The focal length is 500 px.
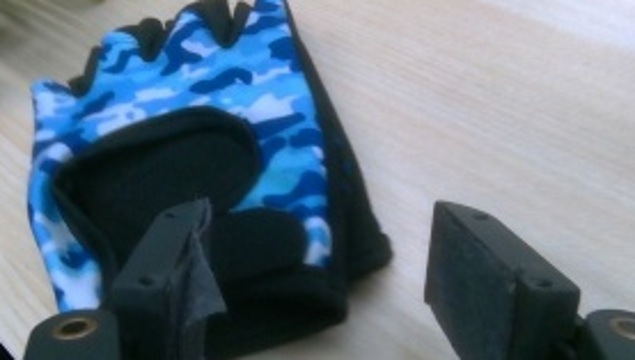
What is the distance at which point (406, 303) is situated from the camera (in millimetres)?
136

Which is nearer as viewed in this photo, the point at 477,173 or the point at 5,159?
the point at 477,173

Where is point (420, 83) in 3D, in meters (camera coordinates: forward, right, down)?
(0.172, 0.034, -0.032)

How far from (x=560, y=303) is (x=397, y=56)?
124 mm

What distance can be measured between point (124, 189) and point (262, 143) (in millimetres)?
40

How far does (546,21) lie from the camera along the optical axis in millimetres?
178

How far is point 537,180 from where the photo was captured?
0.150 m

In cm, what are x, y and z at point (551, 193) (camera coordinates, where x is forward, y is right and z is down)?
(14.7, 6.6, 0.4)

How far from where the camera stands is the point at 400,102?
0.170 m

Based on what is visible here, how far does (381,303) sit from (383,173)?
41mm

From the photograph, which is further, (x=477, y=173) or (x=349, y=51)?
(x=349, y=51)

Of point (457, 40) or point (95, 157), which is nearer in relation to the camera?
point (95, 157)

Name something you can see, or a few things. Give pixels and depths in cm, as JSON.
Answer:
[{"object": "blue camouflage fingerless glove", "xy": [191, 122], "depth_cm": 14.1}]

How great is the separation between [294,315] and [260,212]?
0.092 feet

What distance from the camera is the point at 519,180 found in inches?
5.93

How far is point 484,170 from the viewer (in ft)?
0.504

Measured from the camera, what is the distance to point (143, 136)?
13.8cm

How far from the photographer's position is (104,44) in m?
0.163
